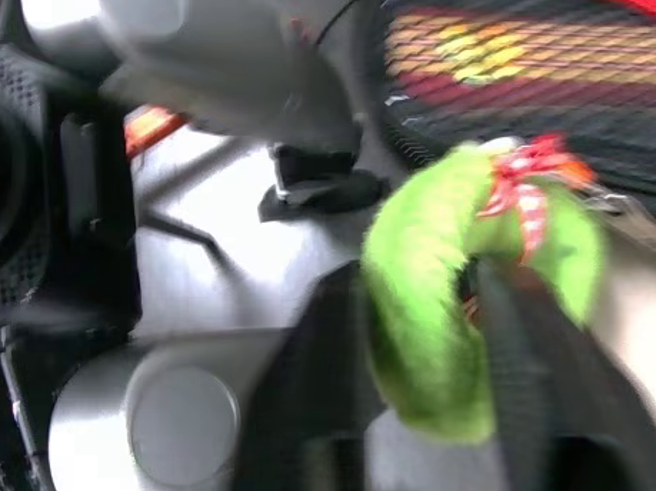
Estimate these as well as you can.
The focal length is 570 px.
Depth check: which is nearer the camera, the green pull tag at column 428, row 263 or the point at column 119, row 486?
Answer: the green pull tag at column 428, row 263
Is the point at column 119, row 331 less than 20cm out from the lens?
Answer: no
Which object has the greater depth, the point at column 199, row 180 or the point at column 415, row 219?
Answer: the point at column 199, row 180
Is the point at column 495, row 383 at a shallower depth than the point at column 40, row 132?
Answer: yes
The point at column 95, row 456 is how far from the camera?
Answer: 25.4cm
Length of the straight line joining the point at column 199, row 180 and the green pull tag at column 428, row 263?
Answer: 93.5cm
